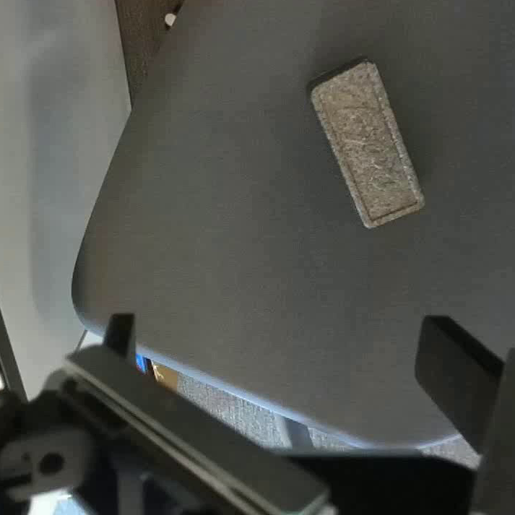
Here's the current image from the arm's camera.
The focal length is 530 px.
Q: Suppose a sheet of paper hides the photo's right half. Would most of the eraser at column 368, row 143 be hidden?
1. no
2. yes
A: 2
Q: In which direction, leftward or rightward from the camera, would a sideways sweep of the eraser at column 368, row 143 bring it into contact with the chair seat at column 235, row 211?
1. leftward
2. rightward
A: 1
